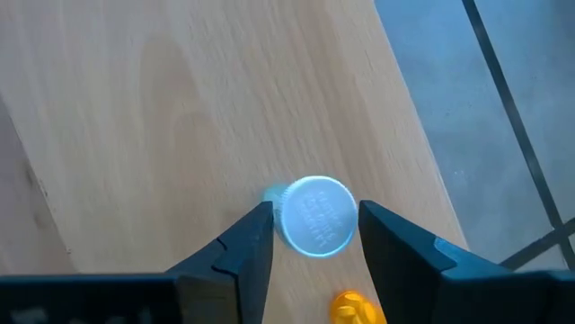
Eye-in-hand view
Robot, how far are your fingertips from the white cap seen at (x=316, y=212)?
1.0 centimeters
